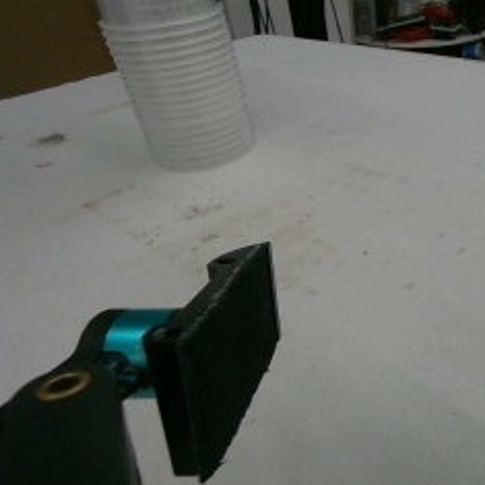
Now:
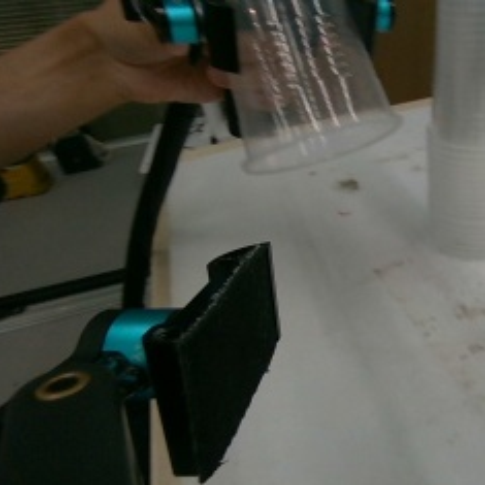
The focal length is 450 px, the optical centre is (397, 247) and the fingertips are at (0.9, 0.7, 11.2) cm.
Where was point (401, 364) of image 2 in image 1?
[118, 275]
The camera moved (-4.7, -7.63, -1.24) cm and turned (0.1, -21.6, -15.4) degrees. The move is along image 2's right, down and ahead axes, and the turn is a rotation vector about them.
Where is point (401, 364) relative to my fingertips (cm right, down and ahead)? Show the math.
Same point in image 1: (118, 275)
Lens distortion: small
With the camera's turn undone = (118, 275) rotated by (-0.1, 21.6, 15.4) degrees = (316, 228)
Disparity in y = 228 - 364 = -136 px
Pixels from centre = 228 - 247 = -19 px
Depth = (focal length * move down - pixels from centre * move ahead) / disparity = (450 * (-7.63) - (-19) * (-1.24)) / (-136) = (-3433.5 - 23.56) / (-136) = -3457.06 / (-136) = 25.4 cm
Right of the camera = (x - centre x) * depth / focal length = (401 - 397) * 25.4 / 450 = 0.2 cm
Down from the camera = (y - centre y) * depth / focal length = (364 - 247) * 25.4 / 450 = 6.6 cm
From the fingertips = (right, down, depth) - fingertips = (0.2, 6.6, 25.4) - (0.9, 0.7, 11.2) = (-0.7, 5.9, 14.2) cm
Would closing now pinch that exact spot? no
